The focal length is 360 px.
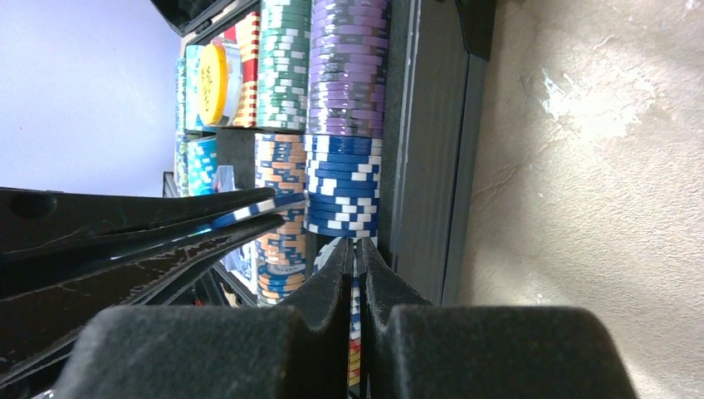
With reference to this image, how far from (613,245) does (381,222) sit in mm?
82

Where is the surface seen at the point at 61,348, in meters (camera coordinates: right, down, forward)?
(-0.083, 0.040, 0.100)

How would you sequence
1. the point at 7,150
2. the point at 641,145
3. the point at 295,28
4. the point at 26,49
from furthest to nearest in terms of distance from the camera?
the point at 7,150
the point at 26,49
the point at 295,28
the point at 641,145

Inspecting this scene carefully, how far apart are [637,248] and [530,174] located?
4.5cm

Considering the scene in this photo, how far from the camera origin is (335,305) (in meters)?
0.077

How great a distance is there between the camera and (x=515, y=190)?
151 millimetres

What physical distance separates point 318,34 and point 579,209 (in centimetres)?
11.9

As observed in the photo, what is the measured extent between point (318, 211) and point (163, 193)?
70.7 centimetres

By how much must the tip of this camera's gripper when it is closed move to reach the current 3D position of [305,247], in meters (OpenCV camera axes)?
(-0.026, 0.007, 0.040)

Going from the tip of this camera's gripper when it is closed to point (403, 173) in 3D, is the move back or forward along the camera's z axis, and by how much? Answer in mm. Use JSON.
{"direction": "back", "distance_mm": 19}

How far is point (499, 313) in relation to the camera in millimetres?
35

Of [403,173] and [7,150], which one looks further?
[7,150]

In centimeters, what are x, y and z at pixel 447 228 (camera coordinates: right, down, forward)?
(3.7, 1.0, 15.2)

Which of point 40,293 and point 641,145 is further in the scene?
point 641,145

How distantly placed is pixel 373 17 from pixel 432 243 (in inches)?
3.50

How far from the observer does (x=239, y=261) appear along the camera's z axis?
0.252 meters

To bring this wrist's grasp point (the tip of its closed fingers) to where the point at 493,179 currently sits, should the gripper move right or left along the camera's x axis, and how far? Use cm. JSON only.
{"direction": "right", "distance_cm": 6.1}

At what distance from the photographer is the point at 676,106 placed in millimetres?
109

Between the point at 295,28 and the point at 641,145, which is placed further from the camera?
the point at 295,28

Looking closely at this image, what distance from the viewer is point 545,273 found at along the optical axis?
143 millimetres

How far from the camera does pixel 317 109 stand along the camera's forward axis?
0.142 metres

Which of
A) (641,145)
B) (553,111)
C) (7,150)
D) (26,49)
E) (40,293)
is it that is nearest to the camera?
(40,293)

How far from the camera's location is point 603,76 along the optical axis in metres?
0.123

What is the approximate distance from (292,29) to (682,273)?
17.7 cm

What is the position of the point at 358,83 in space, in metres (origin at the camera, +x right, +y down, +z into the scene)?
(0.000, -0.045, 0.134)

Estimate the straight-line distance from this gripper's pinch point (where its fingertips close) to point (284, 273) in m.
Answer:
0.060

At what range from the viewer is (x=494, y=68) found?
0.155 meters
